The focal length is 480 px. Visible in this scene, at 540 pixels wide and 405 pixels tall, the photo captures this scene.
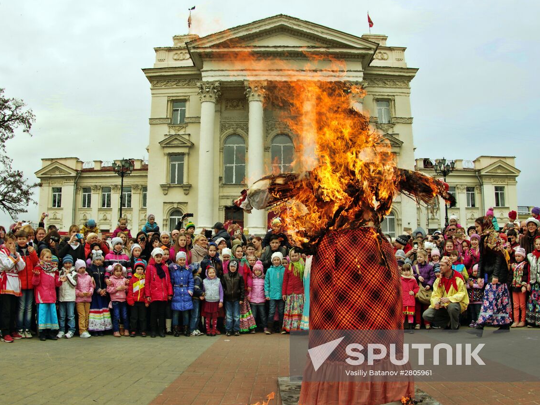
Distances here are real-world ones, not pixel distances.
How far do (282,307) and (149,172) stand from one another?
1029 inches

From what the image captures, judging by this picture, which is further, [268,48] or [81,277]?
[268,48]

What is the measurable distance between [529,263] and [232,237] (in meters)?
8.60

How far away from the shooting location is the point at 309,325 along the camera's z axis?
4662 mm

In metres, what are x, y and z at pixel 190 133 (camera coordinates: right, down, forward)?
(-5.74, -5.02, 35.13)

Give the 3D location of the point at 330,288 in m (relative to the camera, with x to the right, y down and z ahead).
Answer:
(0.57, 0.81, 4.55)

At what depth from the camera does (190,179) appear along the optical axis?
35.0 m

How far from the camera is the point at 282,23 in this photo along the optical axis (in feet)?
104

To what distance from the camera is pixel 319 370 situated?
4.45 metres

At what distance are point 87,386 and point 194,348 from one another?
10.8ft

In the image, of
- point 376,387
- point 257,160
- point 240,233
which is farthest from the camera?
point 257,160

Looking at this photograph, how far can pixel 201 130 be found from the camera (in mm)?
33015

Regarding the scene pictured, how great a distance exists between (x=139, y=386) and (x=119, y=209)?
44.3 meters

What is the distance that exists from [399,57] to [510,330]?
3083 cm

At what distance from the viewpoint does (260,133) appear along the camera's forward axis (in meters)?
32.0

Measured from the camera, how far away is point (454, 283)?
31.5 feet

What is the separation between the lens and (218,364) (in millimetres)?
7130

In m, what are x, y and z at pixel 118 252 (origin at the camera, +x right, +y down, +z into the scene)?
(-3.55, 1.18, 11.31)

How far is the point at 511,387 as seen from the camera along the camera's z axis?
5452mm

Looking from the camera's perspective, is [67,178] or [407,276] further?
[67,178]

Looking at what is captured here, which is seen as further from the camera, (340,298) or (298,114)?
(298,114)

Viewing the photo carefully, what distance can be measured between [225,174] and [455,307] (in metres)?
26.3

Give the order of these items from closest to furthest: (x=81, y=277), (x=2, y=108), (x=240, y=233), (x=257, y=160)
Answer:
(x=81, y=277) < (x=240, y=233) < (x=2, y=108) < (x=257, y=160)
